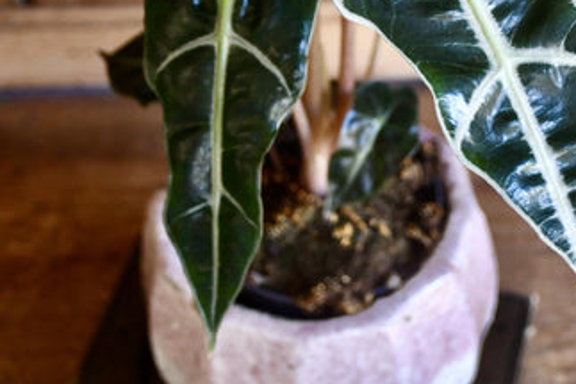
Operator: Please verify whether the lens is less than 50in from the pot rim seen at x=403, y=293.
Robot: Yes
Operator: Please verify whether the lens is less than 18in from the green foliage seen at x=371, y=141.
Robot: No
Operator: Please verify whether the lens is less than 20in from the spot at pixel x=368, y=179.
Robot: No
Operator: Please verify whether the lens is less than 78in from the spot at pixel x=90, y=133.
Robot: Yes
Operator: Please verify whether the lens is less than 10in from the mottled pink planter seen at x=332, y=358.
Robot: No
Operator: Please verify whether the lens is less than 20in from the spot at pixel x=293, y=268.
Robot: No
